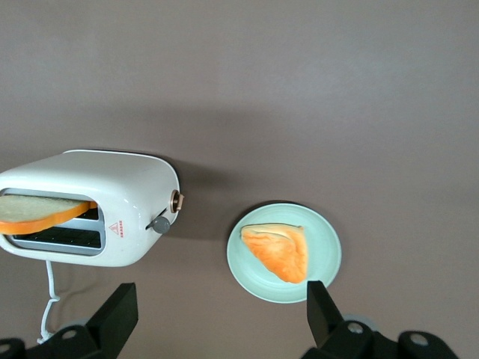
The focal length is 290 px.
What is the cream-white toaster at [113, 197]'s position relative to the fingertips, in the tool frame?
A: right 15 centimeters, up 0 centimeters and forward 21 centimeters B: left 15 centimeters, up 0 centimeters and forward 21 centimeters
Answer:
B
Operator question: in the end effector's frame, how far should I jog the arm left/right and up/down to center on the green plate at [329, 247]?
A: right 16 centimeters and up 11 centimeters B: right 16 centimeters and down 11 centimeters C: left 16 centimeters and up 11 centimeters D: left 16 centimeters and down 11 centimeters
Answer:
B
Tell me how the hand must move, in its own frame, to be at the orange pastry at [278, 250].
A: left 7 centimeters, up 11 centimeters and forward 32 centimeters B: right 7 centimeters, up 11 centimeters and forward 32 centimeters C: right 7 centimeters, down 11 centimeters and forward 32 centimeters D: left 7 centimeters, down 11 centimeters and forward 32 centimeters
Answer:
C
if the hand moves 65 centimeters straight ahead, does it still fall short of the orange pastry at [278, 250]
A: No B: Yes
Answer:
A
